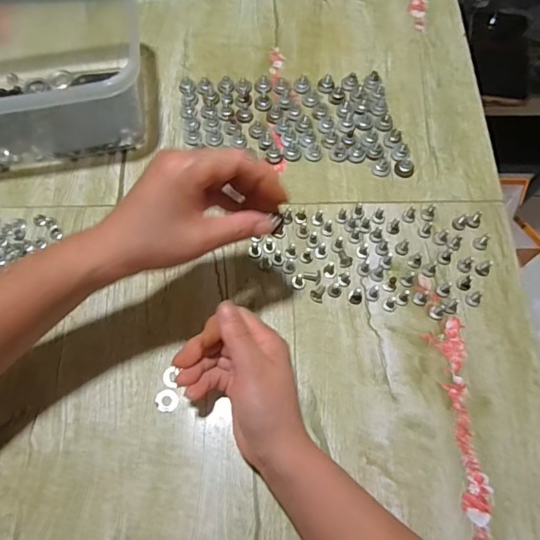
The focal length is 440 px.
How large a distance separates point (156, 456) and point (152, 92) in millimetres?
375

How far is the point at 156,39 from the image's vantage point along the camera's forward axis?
0.530 metres

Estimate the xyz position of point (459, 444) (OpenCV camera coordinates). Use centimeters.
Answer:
(14.3, 13.4, 33.9)

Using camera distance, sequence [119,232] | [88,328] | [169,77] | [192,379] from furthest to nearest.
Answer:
[169,77], [88,328], [192,379], [119,232]

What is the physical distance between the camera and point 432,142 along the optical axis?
1.515 feet

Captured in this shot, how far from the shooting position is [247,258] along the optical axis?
405 millimetres

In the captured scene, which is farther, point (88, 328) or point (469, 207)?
point (469, 207)

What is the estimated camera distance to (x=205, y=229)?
27.8 cm

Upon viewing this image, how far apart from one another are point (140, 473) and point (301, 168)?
1.024 feet

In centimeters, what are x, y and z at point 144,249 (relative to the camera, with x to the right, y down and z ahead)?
(-7.7, -1.2, 26.9)

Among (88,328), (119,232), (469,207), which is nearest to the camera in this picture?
(119,232)

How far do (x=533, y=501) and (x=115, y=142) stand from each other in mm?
471

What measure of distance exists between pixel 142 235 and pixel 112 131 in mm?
232

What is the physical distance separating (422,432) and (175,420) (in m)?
0.192

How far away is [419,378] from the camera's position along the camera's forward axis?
14.17 inches

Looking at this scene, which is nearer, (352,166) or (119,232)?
(119,232)

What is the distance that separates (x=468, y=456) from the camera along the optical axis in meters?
0.335

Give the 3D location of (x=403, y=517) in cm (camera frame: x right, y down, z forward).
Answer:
(9.7, 18.1, 31.6)

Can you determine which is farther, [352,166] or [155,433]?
[352,166]

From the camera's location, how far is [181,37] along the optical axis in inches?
20.78

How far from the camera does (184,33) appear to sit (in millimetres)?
531

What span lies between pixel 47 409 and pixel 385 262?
31.2 centimetres

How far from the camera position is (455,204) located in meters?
0.428
